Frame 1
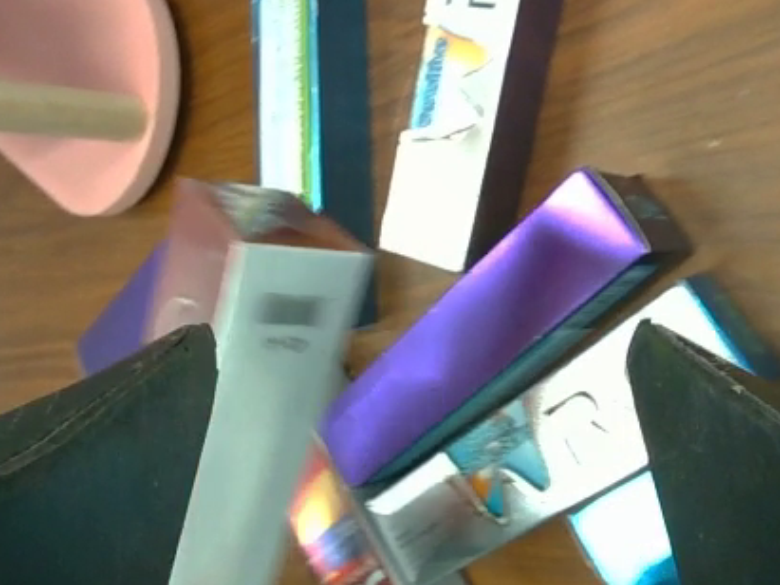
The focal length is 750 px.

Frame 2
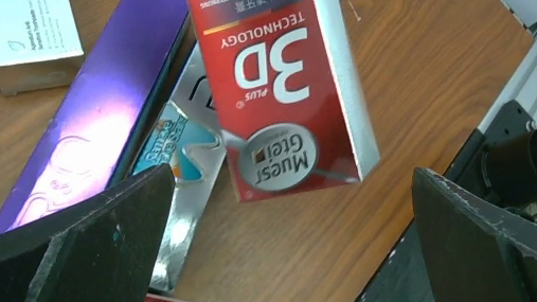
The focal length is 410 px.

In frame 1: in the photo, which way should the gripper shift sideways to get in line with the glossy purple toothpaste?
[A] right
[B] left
A
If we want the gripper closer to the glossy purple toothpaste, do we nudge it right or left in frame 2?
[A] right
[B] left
B
